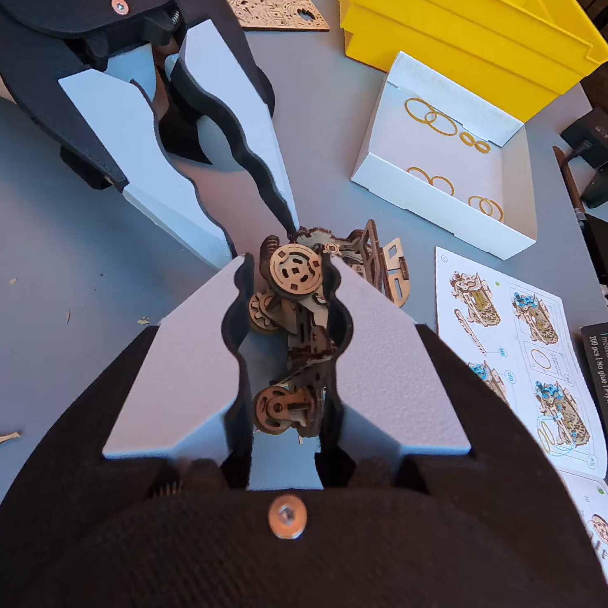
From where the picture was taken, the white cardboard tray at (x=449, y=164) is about 13.9 in away.
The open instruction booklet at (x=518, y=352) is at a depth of 10.9 in.
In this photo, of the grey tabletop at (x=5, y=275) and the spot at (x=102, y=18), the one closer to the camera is the spot at (x=102, y=18).
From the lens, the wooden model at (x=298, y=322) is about 7.0 in away.
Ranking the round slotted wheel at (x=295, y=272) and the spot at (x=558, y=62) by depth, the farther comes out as the spot at (x=558, y=62).
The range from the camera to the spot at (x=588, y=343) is 11.6 in.
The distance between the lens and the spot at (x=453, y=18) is 12.9 in.
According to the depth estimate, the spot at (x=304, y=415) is 6.0 in from the camera.
